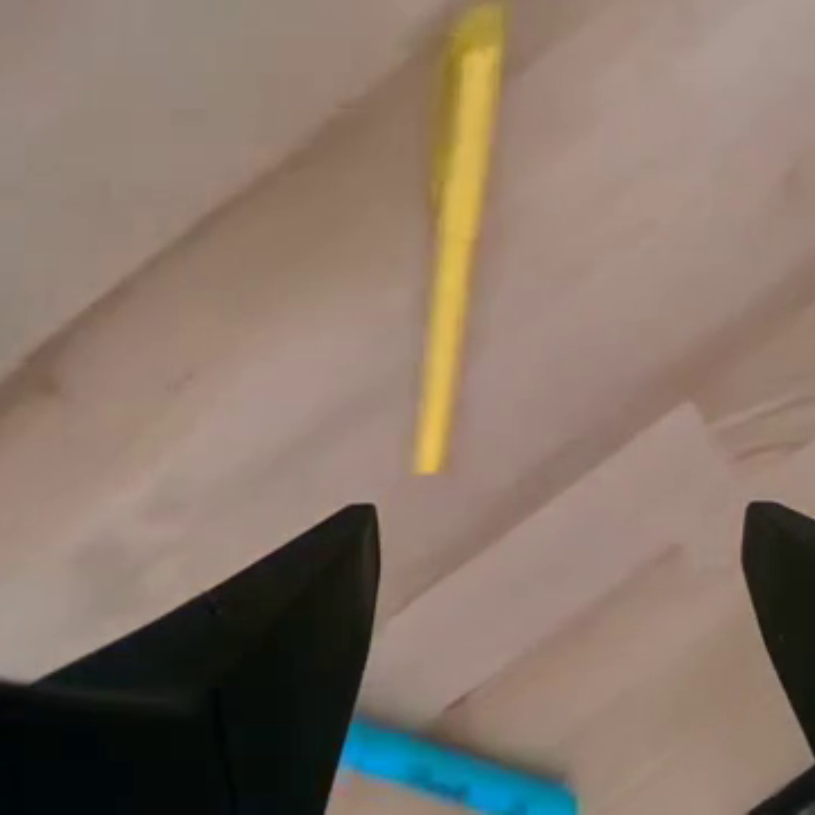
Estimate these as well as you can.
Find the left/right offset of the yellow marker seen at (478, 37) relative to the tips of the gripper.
left: 17 mm
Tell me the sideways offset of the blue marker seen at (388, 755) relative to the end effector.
left: 53 mm
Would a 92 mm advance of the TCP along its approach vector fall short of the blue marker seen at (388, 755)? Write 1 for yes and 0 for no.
1
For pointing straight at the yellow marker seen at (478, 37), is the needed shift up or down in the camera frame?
up
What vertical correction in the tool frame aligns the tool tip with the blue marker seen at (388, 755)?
down: 157 mm
